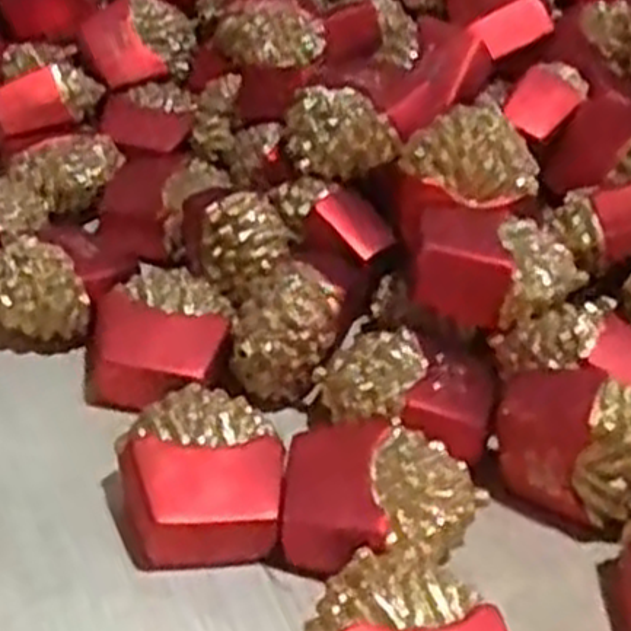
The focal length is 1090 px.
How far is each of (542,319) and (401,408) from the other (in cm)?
8.0

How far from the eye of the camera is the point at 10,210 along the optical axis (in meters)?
0.630

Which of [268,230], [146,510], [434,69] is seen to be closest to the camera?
[146,510]

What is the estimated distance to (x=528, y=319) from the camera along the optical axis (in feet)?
1.769

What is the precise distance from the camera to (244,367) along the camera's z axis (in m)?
0.531

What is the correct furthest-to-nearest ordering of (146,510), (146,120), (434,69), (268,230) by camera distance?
(146,120), (434,69), (268,230), (146,510)

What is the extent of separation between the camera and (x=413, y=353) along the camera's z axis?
21.25 inches

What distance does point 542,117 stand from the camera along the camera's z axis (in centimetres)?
64.2

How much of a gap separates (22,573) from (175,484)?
0.257ft

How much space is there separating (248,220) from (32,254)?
4.68 inches

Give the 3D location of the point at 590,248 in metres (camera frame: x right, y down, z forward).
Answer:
(0.141, -0.034, 0.572)

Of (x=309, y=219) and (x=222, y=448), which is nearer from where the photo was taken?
(x=222, y=448)

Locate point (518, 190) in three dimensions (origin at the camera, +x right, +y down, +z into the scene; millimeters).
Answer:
(107, -67, 590)

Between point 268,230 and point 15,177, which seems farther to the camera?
point 15,177

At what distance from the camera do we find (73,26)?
78.7 cm

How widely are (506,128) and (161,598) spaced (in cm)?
29.9

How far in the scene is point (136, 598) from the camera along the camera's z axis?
46.1 centimetres

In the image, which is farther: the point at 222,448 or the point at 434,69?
the point at 434,69

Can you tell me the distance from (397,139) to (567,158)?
11.7 cm

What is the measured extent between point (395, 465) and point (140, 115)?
1.209ft

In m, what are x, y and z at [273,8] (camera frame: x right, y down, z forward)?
(-0.028, -0.203, 0.721)

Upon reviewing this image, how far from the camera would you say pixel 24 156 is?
677mm

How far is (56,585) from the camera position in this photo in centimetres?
46.2
